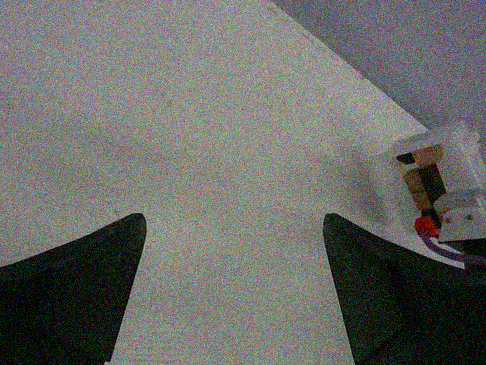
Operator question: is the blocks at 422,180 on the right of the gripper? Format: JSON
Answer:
{"value": true}
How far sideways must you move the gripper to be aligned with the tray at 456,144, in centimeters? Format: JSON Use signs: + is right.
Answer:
{"right_cm": 25.5}
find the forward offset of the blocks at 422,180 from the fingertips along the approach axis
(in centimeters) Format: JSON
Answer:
{"value_cm": 17.4}
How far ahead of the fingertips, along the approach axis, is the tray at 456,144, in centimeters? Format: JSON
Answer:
{"value_cm": 18.2}
